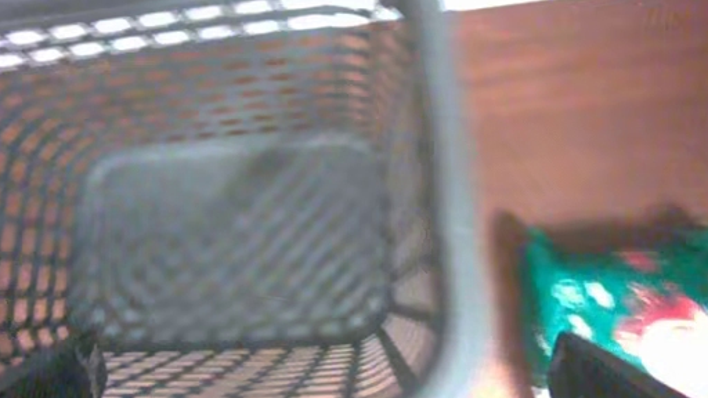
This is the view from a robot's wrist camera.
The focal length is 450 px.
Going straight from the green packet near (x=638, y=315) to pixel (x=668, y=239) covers 6 inches.
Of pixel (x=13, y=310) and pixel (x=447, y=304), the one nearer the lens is pixel (x=447, y=304).
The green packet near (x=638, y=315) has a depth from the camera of 16 inches.
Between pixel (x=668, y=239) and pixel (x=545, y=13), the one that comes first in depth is pixel (x=668, y=239).
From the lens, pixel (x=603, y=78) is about 21 inches away.
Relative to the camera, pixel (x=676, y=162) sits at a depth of 20 inches.
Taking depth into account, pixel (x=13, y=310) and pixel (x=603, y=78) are 27 inches apart.
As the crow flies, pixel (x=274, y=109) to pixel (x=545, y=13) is 14 inches.
